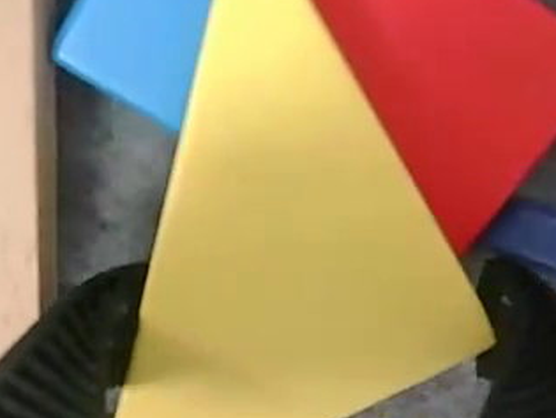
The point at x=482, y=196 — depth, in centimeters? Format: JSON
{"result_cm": 10.8}
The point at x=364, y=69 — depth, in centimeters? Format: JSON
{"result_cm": 10.2}
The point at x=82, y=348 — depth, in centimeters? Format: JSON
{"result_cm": 10.2}
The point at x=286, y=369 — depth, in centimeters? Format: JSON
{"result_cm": 11.4}
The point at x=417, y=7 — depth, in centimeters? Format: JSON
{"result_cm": 9.9}
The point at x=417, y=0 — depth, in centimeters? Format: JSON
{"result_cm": 9.8}
